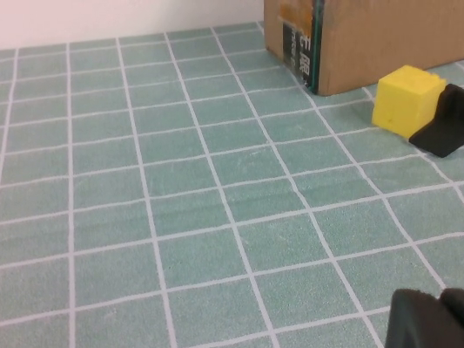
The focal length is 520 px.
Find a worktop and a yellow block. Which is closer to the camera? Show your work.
Worktop: at (171, 219), depth ~ 34.1 cm
Yellow block: at (406, 99), depth ~ 38.4 cm
Compare the depths: 34.1 < 38.4
Answer: worktop
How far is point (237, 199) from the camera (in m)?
0.353
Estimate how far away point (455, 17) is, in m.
0.460
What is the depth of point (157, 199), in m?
0.359
